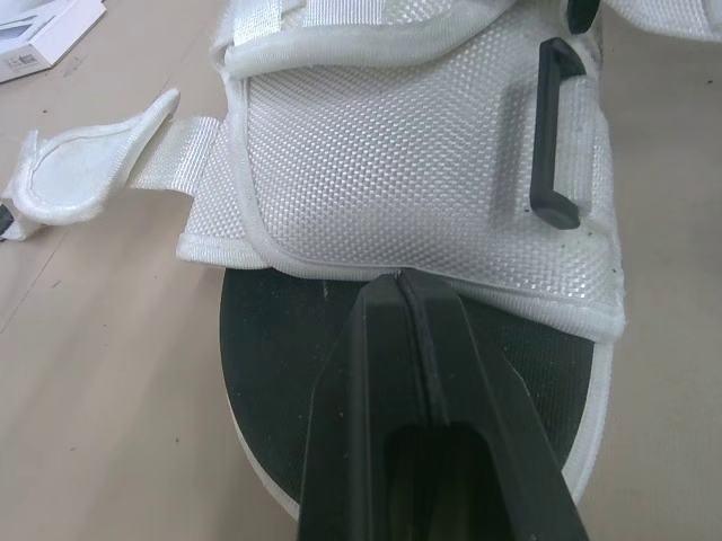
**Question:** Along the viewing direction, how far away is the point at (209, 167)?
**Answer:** 13.7 centimetres

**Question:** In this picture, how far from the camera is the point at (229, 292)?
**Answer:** 12.4 centimetres

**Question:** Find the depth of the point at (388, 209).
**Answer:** 9.3 centimetres

